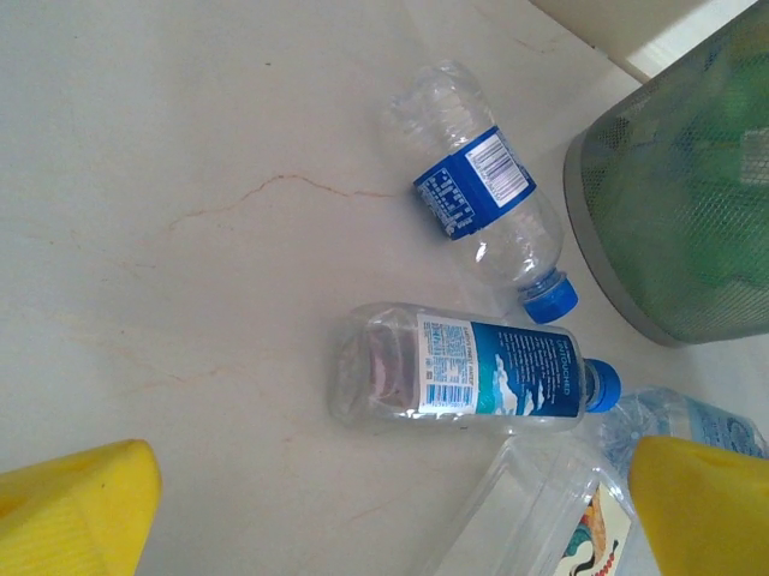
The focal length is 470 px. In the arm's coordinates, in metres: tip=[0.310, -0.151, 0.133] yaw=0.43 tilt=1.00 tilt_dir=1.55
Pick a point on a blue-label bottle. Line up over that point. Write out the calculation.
Blue-label bottle: at (481, 373)
Where the gripper would land: (227, 477)
Error right in the picture ≈ 0.087 m
Error up in the picture ≈ 0.041 m
Picture right, in the arm's axes = (cos(yaw), sin(yaw)) = (cos(0.43), sin(0.43)) = (0.909, 0.417)
Picture up, in the arm's axes = (-sin(yaw), cos(yaw)) = (-0.417, 0.909)
Move = error right * picture right + error up * picture up = 0.087 * (0.909, 0.417) + 0.041 * (-0.417, 0.909) = (0.062, 0.074) m
Target = tip + move = (0.310, -0.151) + (0.062, 0.074) = (0.372, -0.077) m
Distance to move = sqrt(0.062^2 + 0.074^2) = 0.097 m
Lined up to begin with (within 0.02 m)? 0.097 >= 0.02, so no
